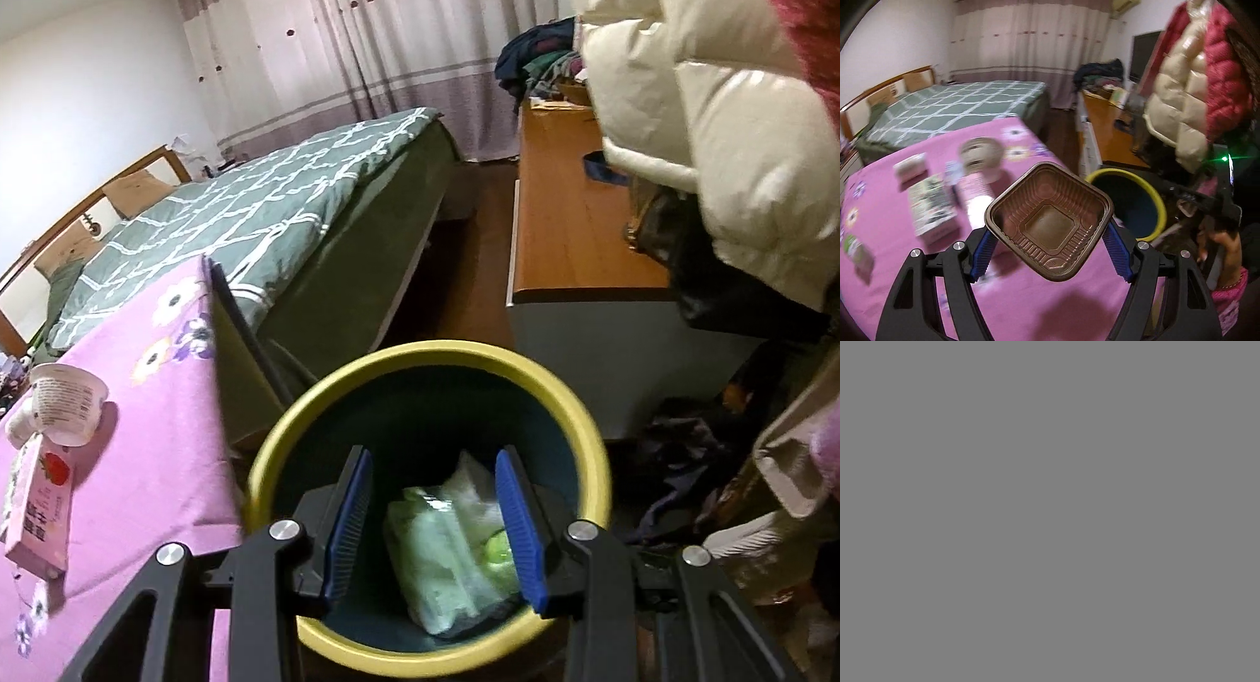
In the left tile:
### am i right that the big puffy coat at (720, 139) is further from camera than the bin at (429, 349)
no

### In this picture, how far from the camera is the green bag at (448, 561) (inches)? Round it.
12 inches

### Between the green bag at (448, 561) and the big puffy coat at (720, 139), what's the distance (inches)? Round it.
14 inches

